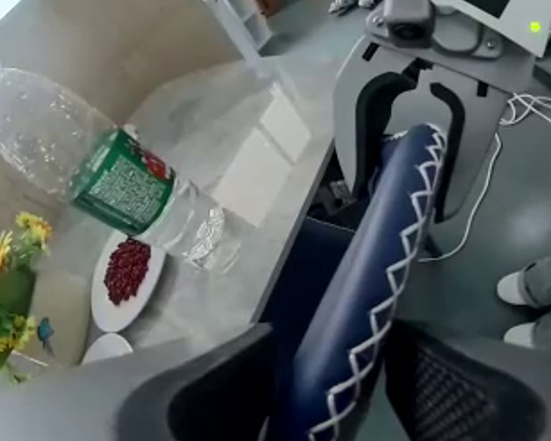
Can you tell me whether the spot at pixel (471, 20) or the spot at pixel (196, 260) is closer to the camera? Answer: The spot at pixel (471, 20).
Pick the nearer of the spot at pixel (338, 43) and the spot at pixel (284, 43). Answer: The spot at pixel (338, 43).
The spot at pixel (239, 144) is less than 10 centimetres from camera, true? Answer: No.
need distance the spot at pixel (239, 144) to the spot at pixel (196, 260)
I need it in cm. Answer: 13.7 centimetres.
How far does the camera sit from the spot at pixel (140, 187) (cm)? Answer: 17.8 centimetres.
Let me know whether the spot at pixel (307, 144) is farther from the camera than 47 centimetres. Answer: No.
